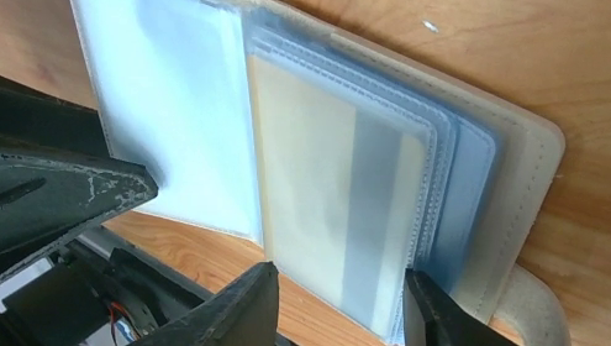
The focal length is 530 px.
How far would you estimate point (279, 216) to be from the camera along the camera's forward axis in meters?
0.18

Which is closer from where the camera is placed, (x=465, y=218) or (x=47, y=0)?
(x=465, y=218)

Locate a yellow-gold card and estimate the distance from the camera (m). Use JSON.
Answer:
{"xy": [317, 166], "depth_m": 0.147}

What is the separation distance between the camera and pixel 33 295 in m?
0.41

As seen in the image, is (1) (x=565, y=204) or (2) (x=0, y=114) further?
(2) (x=0, y=114)

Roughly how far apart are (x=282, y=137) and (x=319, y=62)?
0.103ft

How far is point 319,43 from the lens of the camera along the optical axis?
13.1cm

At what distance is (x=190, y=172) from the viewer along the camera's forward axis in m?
0.19

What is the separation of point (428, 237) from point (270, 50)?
6.1 centimetres

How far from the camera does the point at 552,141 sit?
10.0 cm

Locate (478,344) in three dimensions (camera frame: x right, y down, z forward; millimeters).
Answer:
(29, 29, 84)

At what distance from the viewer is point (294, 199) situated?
0.16m

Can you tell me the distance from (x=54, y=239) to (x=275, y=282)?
3.92 inches

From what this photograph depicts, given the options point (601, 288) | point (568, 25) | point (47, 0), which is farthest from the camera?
point (47, 0)

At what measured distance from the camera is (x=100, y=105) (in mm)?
189

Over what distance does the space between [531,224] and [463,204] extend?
0.61 inches

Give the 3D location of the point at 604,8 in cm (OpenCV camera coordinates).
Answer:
(4.9, -2.7, 8.4)

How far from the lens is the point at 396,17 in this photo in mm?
115
